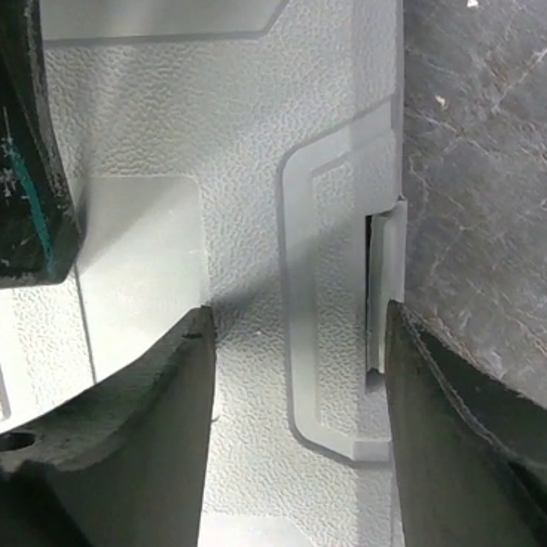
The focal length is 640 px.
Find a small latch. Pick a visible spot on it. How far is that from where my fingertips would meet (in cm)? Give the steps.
Where the fingertips would meet: pixel (299, 317), depth ≈ 14.9 cm
Small latch: pixel (385, 283), depth ≈ 15.1 cm
Forward = object depth − fingertip depth = 15.1 − 14.9 = 0.2 cm
Right of the fingertips ≈ 2.0 cm
Down from the fingertips ≈ -0.8 cm
Total distance = √(forward² + right² + down²) = √(0.2² + 2.0² + (-0.8)²) = 2.2 cm
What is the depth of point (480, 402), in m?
0.088
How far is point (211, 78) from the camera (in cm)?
13.0
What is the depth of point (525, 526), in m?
0.054
